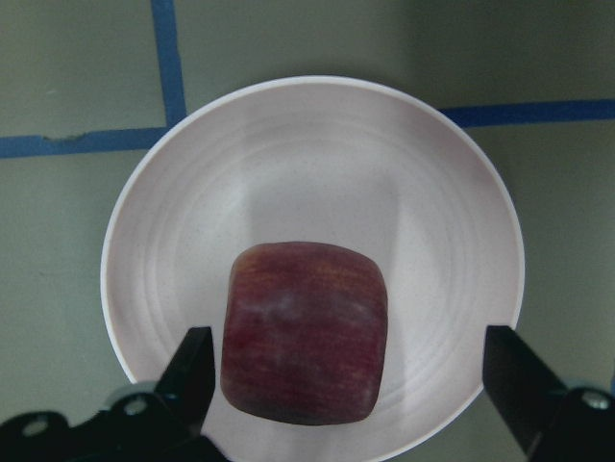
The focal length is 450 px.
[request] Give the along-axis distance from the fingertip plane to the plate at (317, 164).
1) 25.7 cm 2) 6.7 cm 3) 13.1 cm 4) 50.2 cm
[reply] 2) 6.7 cm
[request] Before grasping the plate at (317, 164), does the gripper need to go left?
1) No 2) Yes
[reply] 2) Yes
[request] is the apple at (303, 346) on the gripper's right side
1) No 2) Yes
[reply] 1) No
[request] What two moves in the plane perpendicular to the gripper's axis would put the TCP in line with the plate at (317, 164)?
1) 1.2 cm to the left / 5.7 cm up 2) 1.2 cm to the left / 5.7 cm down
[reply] 1) 1.2 cm to the left / 5.7 cm up
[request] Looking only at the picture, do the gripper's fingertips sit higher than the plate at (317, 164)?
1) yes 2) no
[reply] 2) no
